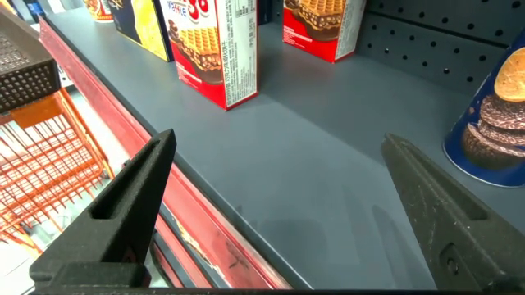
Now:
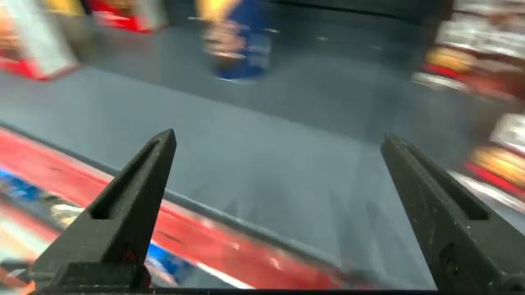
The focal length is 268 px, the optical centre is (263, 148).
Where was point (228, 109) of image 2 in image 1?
hidden
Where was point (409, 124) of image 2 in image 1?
out of view
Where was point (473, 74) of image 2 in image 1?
out of view
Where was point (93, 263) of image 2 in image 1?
on the gripper
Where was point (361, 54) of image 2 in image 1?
out of view
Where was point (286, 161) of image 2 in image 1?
out of view
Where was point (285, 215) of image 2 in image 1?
out of view
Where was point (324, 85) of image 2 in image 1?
out of view
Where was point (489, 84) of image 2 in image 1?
out of view
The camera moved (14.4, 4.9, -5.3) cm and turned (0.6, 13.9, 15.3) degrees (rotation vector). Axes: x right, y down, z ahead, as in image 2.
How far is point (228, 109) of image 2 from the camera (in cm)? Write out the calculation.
Match in image 1: hidden, so can't triangulate
Depth ≈ 29.5 cm
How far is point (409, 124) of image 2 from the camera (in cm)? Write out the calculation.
Match in image 1: out of view, so can't triangulate
Depth ≈ 27.0 cm
